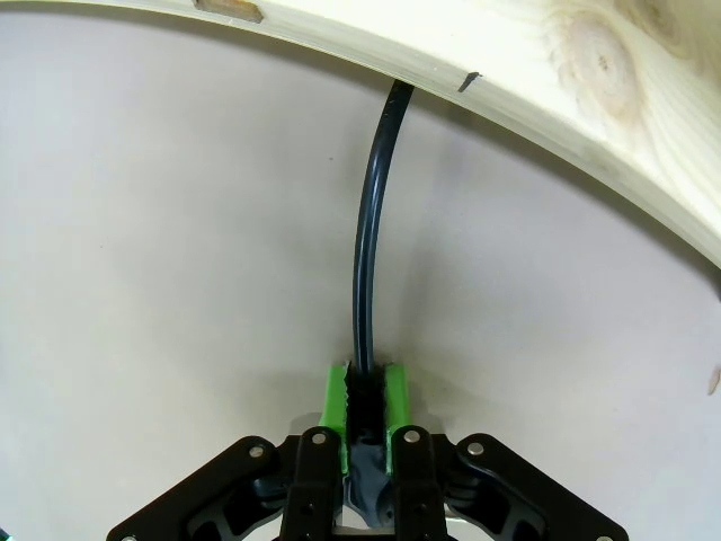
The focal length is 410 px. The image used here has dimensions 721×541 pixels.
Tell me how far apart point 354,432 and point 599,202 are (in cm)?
12.9

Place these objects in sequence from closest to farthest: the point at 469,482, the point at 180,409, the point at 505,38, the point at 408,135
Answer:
the point at 505,38 < the point at 469,482 < the point at 408,135 < the point at 180,409

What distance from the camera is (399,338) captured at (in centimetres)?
15.6

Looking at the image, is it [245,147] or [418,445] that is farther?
[245,147]

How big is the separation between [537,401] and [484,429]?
0.085 ft

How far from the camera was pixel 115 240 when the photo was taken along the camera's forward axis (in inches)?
6.07

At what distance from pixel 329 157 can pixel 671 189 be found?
113mm

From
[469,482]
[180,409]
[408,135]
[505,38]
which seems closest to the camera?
[505,38]

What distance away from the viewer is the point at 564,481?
0.548 ft

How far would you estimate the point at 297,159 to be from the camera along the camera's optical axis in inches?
5.71

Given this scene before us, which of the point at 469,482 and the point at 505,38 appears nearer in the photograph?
the point at 505,38

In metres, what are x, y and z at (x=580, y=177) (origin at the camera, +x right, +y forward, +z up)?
(0.087, 0.141, 0.041)

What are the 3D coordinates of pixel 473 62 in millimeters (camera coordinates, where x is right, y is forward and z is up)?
(23, 73, 45)

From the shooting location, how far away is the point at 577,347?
0.15m

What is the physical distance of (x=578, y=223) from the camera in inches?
5.68

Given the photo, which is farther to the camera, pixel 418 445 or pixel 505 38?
pixel 418 445

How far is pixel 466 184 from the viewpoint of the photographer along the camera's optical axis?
0.472ft

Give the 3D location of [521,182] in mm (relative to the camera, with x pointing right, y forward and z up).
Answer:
(60, 143, 37)

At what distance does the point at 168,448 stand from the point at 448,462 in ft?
0.47

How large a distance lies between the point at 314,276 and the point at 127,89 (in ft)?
0.38

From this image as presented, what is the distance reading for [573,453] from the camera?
0.537ft

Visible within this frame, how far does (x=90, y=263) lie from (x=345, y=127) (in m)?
0.13

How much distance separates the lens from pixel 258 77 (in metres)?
0.14
